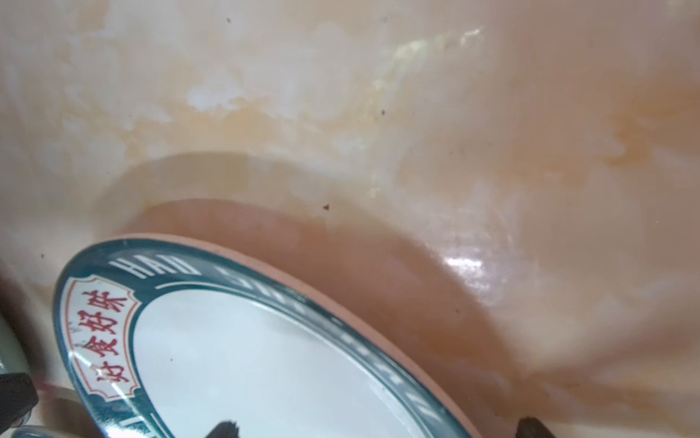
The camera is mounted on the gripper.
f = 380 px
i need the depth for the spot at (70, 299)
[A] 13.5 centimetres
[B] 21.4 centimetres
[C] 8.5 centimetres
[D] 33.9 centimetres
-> [A] 13.5 centimetres
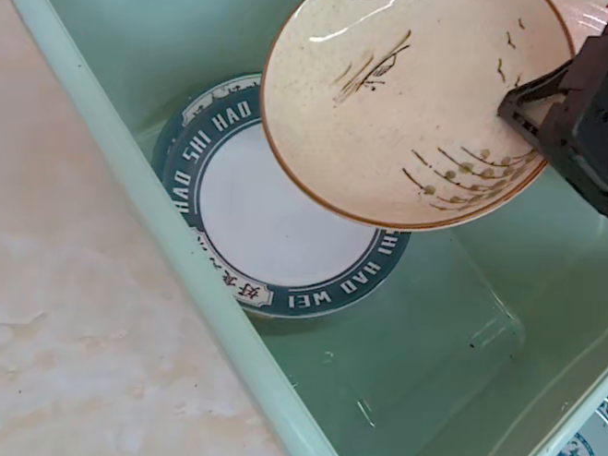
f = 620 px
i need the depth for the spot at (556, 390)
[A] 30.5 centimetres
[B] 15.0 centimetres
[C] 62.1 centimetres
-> [A] 30.5 centimetres
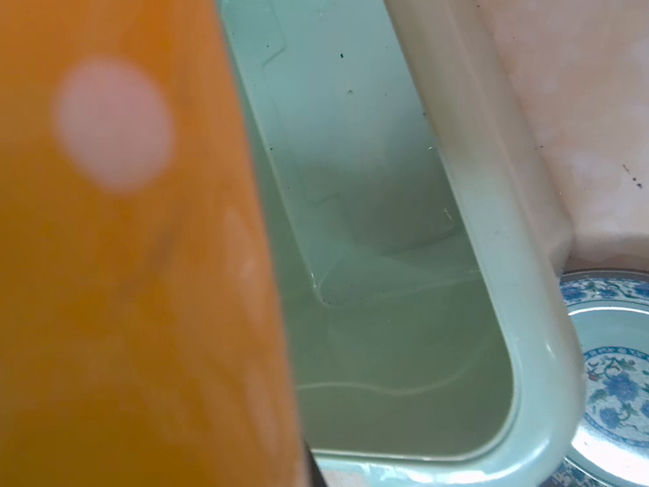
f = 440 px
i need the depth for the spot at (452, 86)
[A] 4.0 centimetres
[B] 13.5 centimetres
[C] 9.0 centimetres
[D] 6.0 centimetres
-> [B] 13.5 centimetres
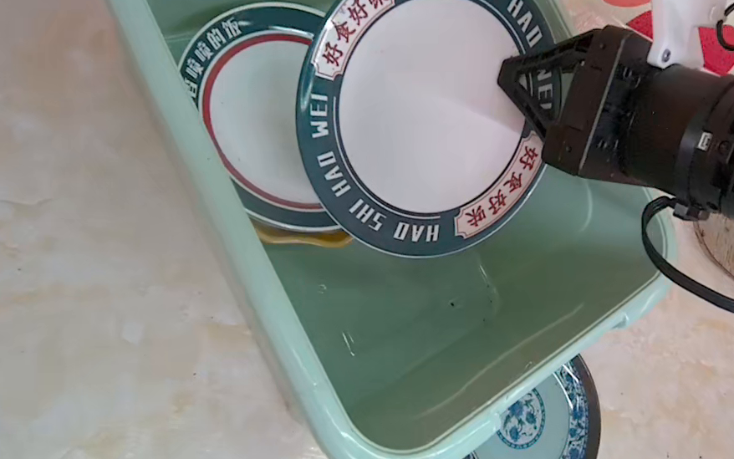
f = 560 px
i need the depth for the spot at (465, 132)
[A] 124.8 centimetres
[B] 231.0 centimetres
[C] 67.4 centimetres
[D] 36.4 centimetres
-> [D] 36.4 centimetres
